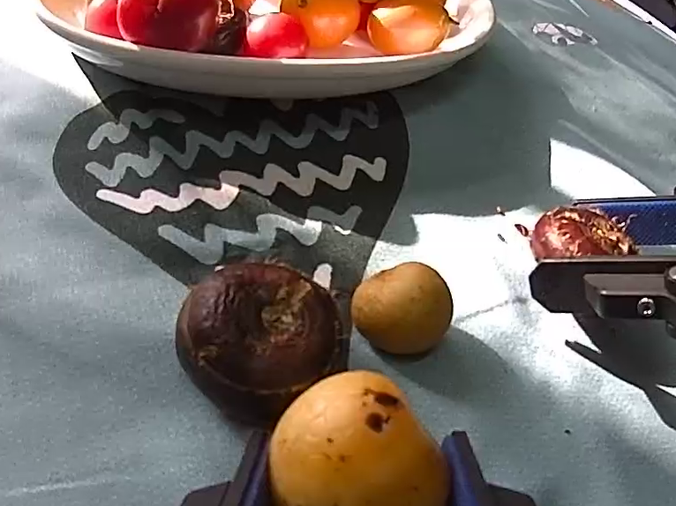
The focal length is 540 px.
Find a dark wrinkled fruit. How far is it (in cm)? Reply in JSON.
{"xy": [260, 333], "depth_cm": 12.7}
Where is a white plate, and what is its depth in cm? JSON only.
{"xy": [344, 70], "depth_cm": 18.8}
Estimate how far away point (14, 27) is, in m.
0.24
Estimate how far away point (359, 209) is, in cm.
19.1
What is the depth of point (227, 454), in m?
0.13
